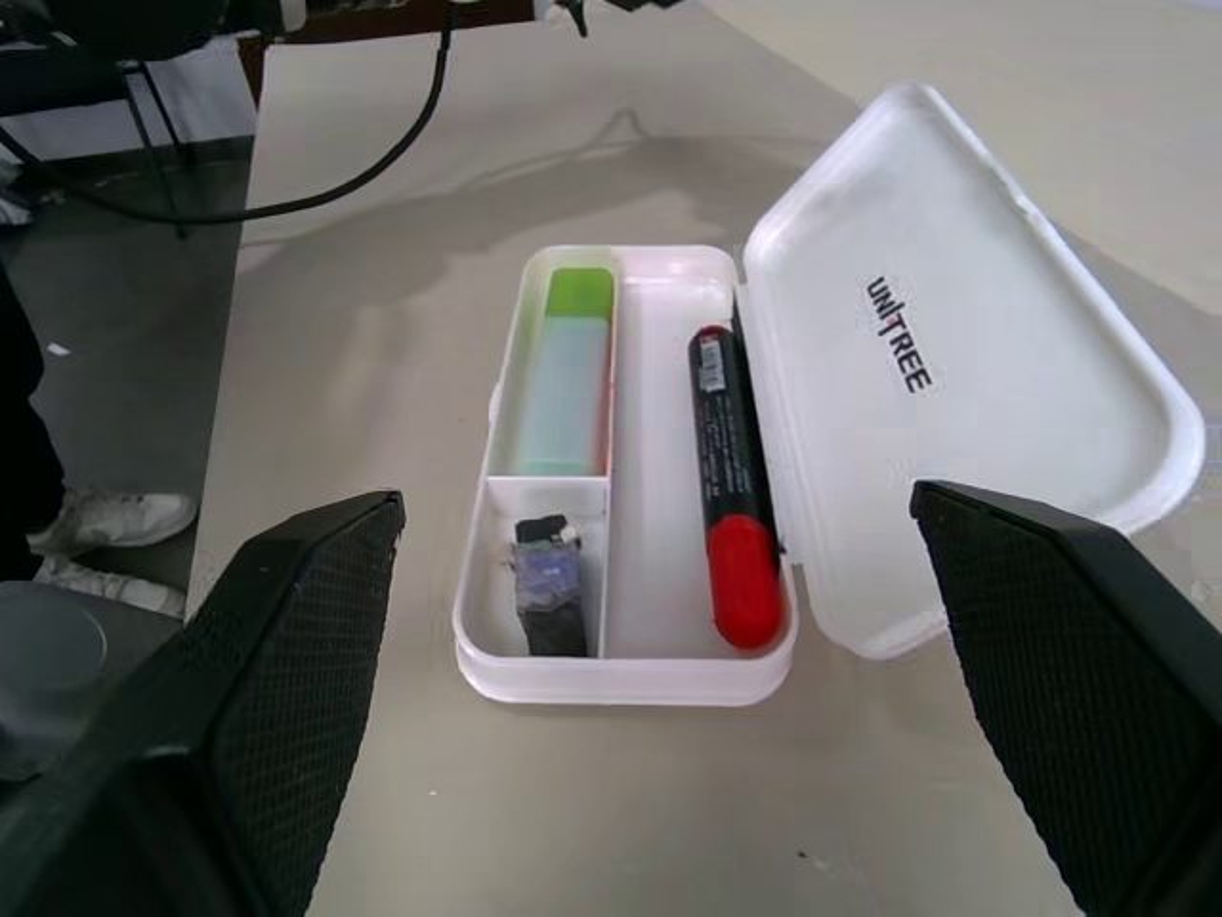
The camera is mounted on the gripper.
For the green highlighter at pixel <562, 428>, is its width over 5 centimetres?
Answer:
No.
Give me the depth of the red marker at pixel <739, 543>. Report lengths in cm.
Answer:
Maybe 22.3 centimetres.
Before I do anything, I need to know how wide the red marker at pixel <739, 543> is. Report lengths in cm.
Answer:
Somewhere near 2.0 centimetres.
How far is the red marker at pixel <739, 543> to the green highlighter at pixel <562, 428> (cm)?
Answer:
Straight line: 7.5 centimetres.
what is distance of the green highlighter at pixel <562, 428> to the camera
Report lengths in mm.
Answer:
260 millimetres, roughly.
